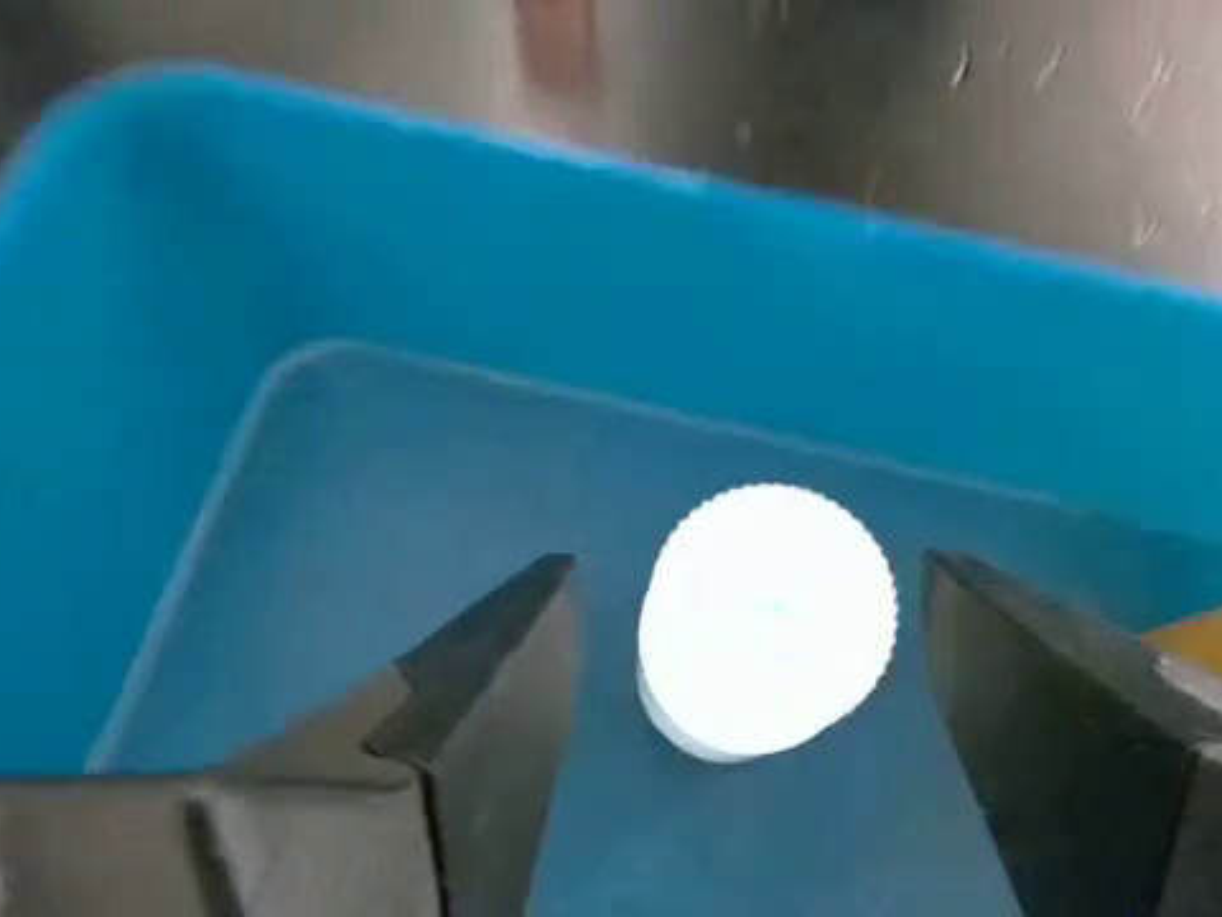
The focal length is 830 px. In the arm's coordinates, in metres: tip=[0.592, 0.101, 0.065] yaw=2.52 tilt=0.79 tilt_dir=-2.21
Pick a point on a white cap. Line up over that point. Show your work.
White cap: at (767, 620)
Spot straight below the gripper: (768, 593)
Offset right in the image ~ -0.001 m
Offset up in the image ~ -0.007 m
Image right, in the arm's axes = (cos(yaw), sin(yaw)) = (cos(2.52), sin(2.52)) = (-0.813, 0.582)
Image up, in the arm's axes = (-sin(yaw), cos(yaw)) = (-0.582, -0.813)
Move = offset right * image right + offset up * image up = -0.001 * (-0.813, 0.582) + (-0.007) * (-0.582, -0.813) = (0.005, 0.005) m
Target = tip + move = (0.592, 0.101) + (0.005, 0.005) = (0.597, 0.106) m
Length of the move = sqrt(0.005**2 + 0.005**2) = 0.007 m
Lined up already (within 0.02 m)? 0.007 < 0.02, so yes
